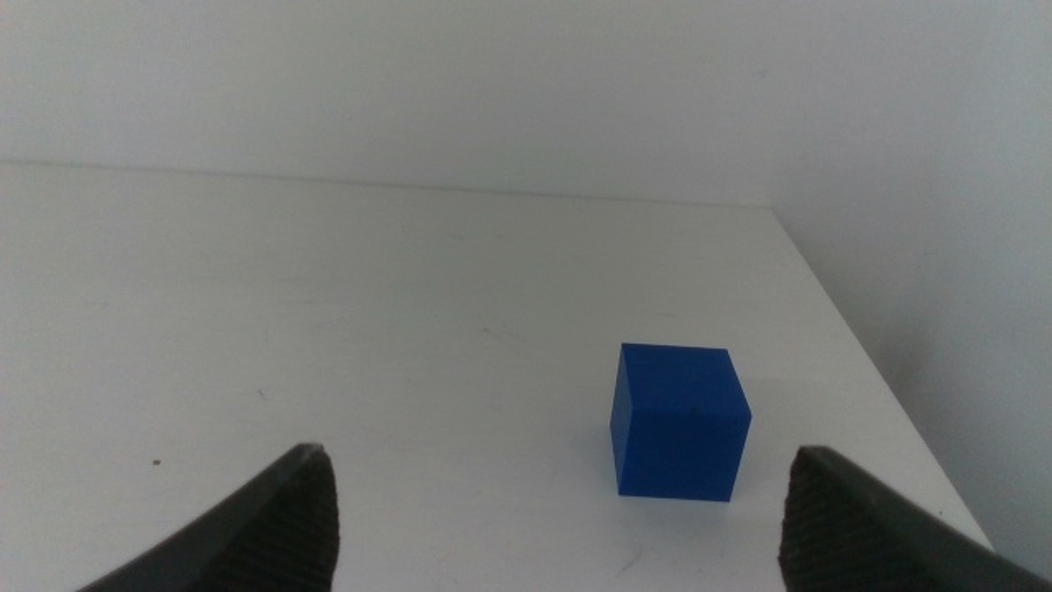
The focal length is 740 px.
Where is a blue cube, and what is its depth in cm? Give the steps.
Pixel: (678, 418)
Edge pixels: (676, 499), (685, 348)
Apparent span = sqrt((685 - 676)^2 + (499 - 348)^2) = 151 px
Real span: about 7.0 cm
Distance = focal length * real span / apparent span = 740 * 7.0 / 151 = 34.3 cm
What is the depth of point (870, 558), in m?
0.094
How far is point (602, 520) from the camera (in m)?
0.330
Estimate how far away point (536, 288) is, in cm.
50.8
